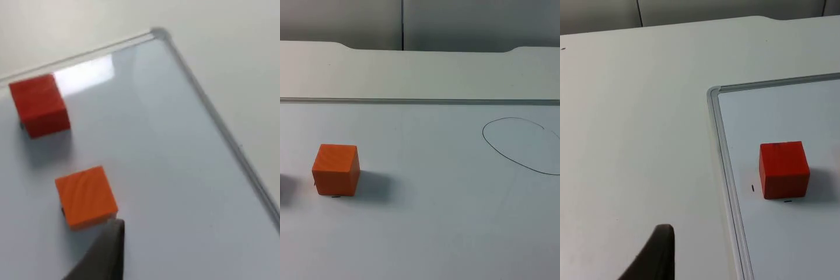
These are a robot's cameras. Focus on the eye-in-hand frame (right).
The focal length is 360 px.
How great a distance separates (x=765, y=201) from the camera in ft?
1.469

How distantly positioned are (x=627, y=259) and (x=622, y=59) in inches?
15.98

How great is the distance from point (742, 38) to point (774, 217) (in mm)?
400

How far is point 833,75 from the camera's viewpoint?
60.4cm

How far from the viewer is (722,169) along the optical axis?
48.9 centimetres

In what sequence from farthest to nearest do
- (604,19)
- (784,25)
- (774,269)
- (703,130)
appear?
1. (604,19)
2. (784,25)
3. (703,130)
4. (774,269)

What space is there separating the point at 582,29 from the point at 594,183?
45.9 cm

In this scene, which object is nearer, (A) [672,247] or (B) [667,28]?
(A) [672,247]

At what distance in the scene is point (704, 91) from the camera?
0.606 metres

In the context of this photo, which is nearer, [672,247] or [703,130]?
[672,247]

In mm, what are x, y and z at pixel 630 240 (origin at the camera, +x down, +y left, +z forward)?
(120, 84, 427)

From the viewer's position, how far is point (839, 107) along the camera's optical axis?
551mm

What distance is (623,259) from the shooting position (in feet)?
1.350

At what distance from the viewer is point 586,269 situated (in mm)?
406

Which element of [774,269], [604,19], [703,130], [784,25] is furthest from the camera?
[604,19]

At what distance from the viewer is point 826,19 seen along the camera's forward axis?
2.404 feet

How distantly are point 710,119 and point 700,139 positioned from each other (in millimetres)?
42

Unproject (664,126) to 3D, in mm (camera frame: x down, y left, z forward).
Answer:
(-21, 55, 554)

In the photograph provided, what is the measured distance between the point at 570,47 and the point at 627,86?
0.626 ft

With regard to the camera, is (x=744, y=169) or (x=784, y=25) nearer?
(x=744, y=169)

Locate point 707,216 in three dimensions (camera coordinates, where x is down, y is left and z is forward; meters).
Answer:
(0.095, -0.010, 0.442)

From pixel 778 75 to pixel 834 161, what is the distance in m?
0.203

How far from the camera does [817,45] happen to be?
674mm
